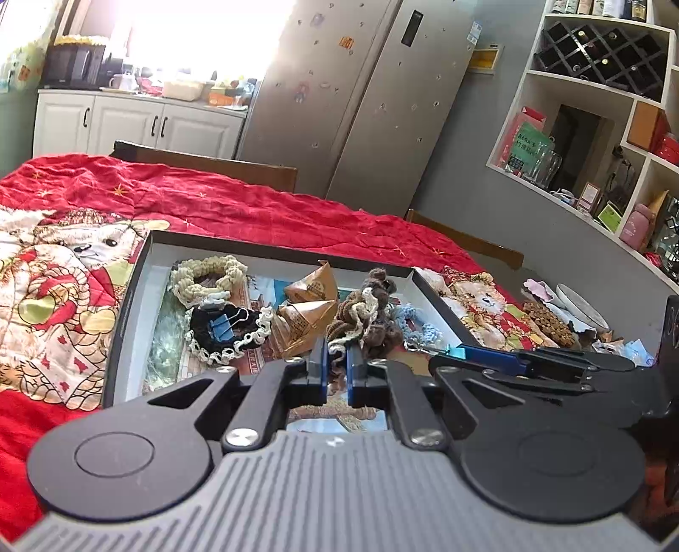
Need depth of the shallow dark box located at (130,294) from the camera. 19.8 cm
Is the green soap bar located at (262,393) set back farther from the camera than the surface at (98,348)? No green soap bar in this image
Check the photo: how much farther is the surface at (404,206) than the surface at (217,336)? 140.6 cm
